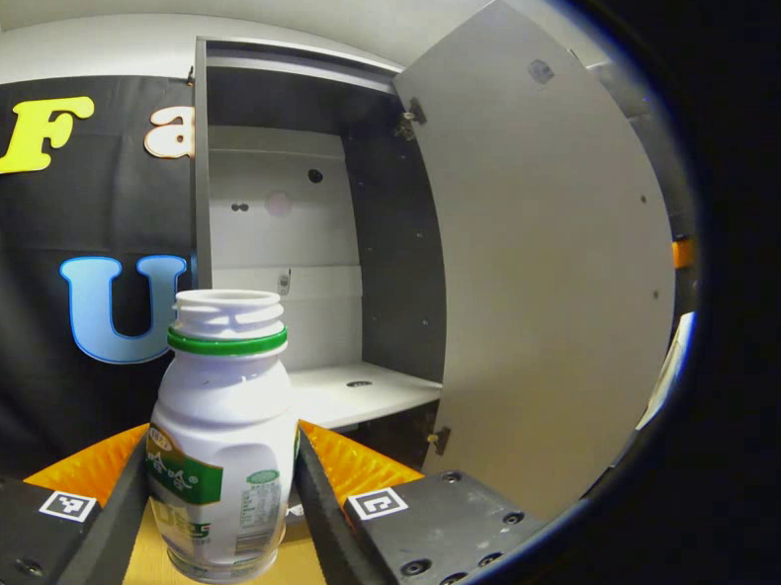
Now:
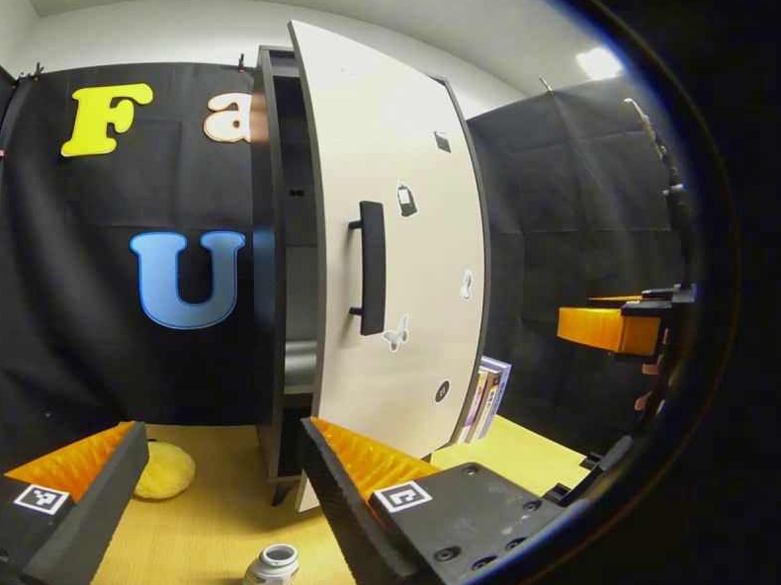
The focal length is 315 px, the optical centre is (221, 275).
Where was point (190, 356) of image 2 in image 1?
[127, 394]
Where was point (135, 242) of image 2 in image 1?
[66, 267]
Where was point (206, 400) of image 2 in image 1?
hidden
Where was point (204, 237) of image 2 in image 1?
[140, 262]
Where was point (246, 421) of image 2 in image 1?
hidden
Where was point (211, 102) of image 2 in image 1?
[154, 115]
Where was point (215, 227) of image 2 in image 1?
[152, 251]
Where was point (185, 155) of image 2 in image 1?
[122, 172]
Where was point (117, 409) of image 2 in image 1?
[52, 448]
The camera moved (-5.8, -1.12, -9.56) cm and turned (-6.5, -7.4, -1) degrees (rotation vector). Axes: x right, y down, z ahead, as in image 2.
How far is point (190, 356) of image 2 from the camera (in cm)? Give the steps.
Match in image 1: (127, 394)
Lens distortion: too large to triangulate
Depth ~ 89.5 cm
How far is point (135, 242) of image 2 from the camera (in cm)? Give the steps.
Match in image 1: (66, 267)
Lens distortion: too large to triangulate
Depth ~ 87.4 cm
